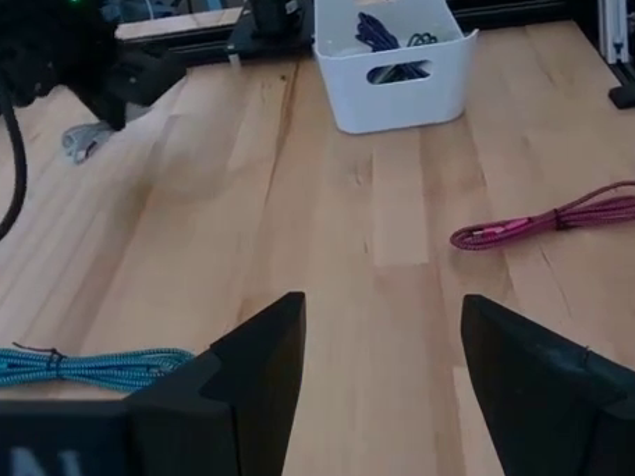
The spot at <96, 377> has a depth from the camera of 29.4 centimeters.
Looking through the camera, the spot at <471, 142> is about 39.6 centimeters away.
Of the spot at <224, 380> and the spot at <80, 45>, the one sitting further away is the spot at <80, 45>.
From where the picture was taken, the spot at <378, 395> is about 25.7 centimeters away.
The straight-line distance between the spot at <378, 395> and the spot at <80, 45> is 32.9 centimeters.
